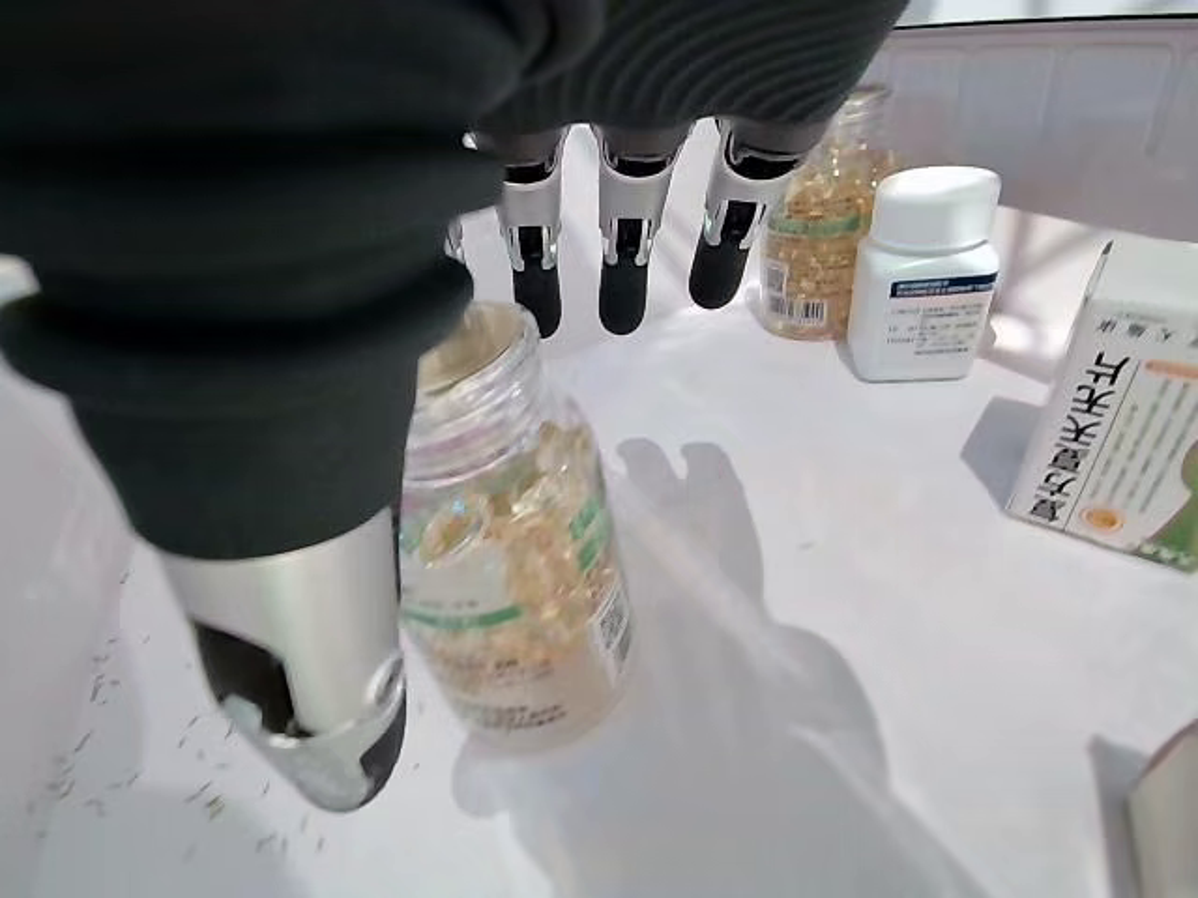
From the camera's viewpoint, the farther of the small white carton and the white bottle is the white bottle.
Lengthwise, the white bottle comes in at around 7.4 centimetres.
